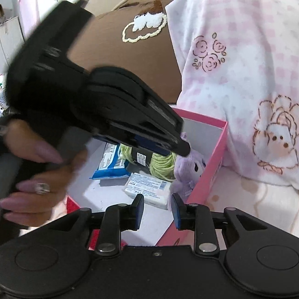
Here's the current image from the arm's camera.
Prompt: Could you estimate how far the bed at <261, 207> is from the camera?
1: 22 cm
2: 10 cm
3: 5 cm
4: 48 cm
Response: 1

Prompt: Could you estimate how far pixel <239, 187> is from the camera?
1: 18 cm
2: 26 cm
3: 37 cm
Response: 2

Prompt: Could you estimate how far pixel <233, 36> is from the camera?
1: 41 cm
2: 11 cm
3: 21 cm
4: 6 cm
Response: 3

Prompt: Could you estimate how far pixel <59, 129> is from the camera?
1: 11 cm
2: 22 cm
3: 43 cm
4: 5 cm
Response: 1

